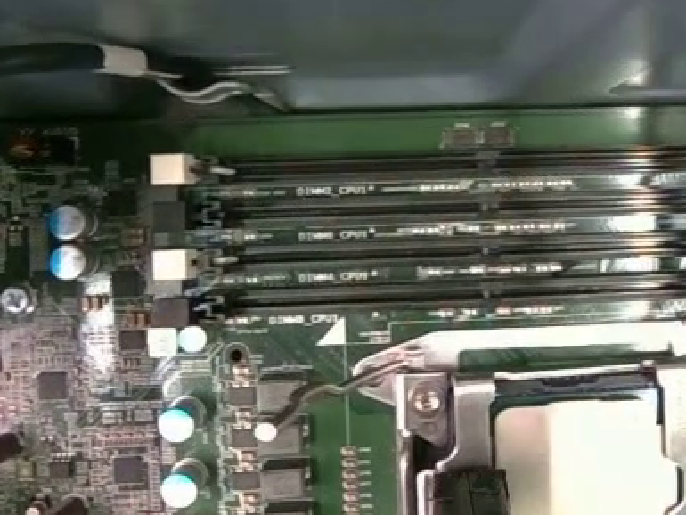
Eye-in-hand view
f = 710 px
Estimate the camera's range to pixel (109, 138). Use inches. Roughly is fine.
About 7 in from the camera.
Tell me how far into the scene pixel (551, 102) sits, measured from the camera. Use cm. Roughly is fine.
Depth: 16 cm.
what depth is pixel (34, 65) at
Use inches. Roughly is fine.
Around 5 in.
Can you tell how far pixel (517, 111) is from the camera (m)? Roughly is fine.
The camera is 0.17 m from pixel (517, 111).
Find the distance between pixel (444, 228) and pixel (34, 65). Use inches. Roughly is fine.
That's roughly 4 in.
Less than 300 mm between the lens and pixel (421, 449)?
Yes.
